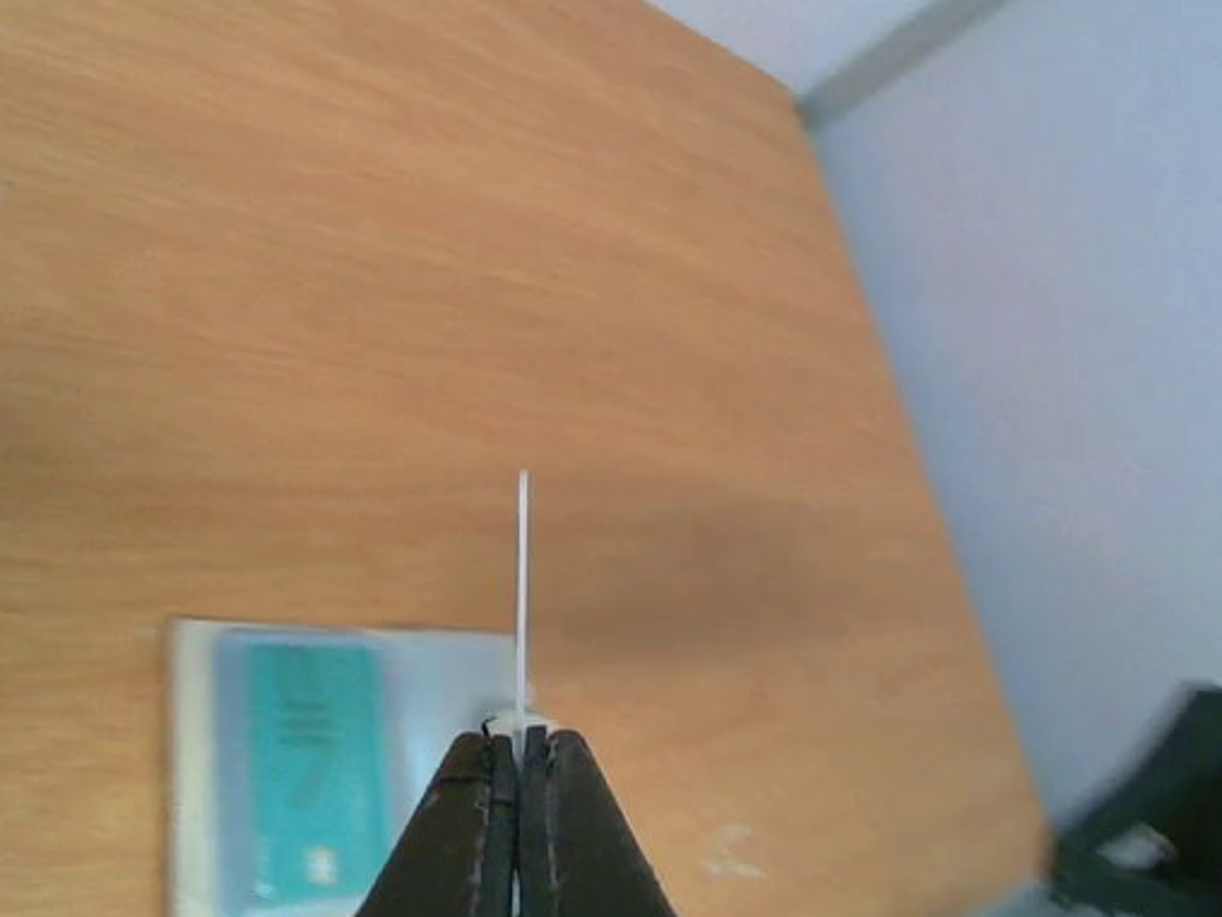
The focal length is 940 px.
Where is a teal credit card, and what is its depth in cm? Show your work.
Position in the image: (304, 807)
Edges: (299, 635), (305, 907)
Span in the image = √((305 - 299)² + (907 - 635)²) = 272 px
Physical span ≈ 9.0 cm
Distance = focal length · physical span / span in the image = 940 · 9.0 / 272 = 31.1 cm
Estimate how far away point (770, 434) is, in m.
0.624
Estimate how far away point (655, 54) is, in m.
0.726
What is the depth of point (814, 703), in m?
0.545
